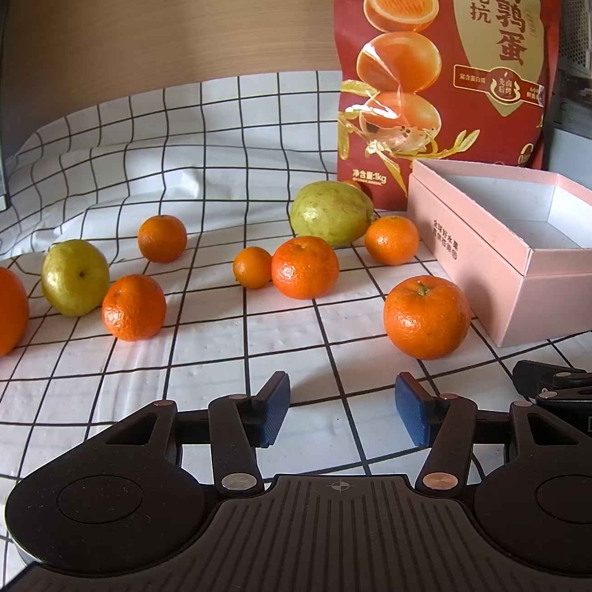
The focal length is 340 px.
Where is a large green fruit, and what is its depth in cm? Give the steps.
Pixel: (334, 212)
Edges: (294, 199), (368, 225)
Size in pixels = sqrt((368 - 294)^2 + (225 - 199)^2) = 78 px
True size: about 6.4 cm
Depth = focal length * true size / size in pixels = 340 * 6.4 / 78 = 27.9 cm
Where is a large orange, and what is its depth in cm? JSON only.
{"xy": [425, 311], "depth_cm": 16.7}
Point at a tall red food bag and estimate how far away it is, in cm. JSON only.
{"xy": [443, 78], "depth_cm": 27.9}
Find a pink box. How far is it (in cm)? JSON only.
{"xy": [547, 259], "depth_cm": 15.8}
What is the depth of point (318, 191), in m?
0.264
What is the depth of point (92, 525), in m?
0.038
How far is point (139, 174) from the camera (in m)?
0.308
